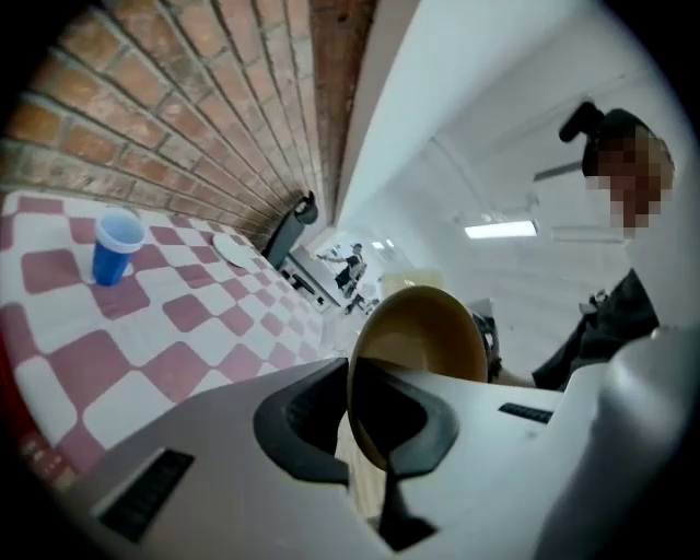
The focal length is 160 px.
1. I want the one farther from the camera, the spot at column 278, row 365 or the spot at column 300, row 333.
The spot at column 300, row 333.
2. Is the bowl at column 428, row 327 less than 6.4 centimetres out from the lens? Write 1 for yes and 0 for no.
0
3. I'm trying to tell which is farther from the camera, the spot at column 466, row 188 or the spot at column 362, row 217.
The spot at column 362, row 217.
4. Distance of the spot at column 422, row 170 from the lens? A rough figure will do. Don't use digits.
Two hundred forty-three centimetres.
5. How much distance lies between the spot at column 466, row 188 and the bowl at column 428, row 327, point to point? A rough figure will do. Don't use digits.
Two hundred sixty-seven centimetres.
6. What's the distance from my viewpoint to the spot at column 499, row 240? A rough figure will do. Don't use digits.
Two hundred twenty-nine centimetres.
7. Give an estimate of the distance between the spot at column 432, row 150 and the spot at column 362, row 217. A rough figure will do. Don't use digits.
Two hundred six centimetres.
